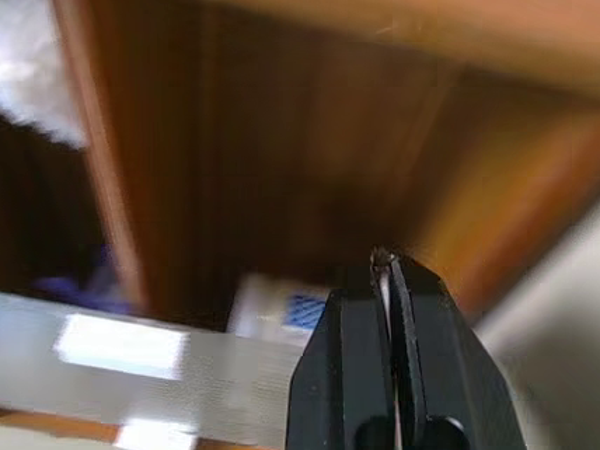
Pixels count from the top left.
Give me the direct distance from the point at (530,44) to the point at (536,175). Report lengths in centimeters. 6.5
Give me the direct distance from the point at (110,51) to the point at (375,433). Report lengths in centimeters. 16.1
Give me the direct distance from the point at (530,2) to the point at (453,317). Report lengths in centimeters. 10.3
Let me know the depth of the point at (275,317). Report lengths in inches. 14.5
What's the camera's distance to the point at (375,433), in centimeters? 6.9
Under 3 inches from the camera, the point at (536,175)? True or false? false
